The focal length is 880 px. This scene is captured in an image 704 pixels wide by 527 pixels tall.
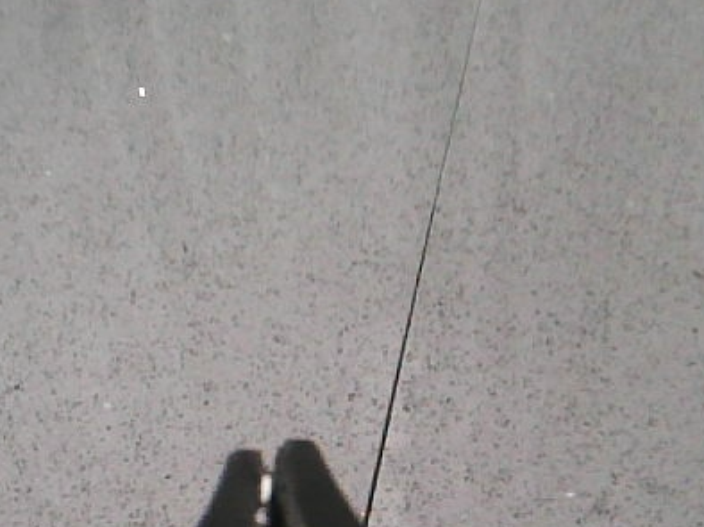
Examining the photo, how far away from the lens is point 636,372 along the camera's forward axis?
15.00 inches

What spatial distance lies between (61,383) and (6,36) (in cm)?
30.8

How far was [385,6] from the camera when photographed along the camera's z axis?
58.9 cm

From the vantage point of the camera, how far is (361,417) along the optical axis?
1.205 feet

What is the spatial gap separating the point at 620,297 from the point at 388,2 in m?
0.28

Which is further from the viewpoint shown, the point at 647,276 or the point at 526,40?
the point at 526,40

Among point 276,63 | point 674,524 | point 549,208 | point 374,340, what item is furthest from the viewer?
point 276,63

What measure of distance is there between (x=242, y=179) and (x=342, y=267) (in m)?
0.09

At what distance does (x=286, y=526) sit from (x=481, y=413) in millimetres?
286

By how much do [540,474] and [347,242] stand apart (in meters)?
0.15

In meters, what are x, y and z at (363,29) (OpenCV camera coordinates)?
(0.007, -0.150, 0.572)

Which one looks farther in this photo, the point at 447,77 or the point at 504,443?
the point at 447,77

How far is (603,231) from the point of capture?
439 mm

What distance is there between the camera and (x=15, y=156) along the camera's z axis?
1.621ft

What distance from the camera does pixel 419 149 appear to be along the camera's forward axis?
48.7 centimetres

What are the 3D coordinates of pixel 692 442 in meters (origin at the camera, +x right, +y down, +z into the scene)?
(0.131, 0.069, 0.357)

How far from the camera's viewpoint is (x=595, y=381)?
1.239 feet

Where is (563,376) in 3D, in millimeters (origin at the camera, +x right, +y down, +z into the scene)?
(88, 47, 380)

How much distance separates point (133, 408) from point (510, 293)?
178 millimetres

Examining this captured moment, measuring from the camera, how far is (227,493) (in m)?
0.10

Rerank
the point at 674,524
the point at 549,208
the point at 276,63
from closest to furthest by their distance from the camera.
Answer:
the point at 674,524 → the point at 549,208 → the point at 276,63

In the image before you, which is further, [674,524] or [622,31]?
[622,31]

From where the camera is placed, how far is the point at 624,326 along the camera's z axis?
0.40m
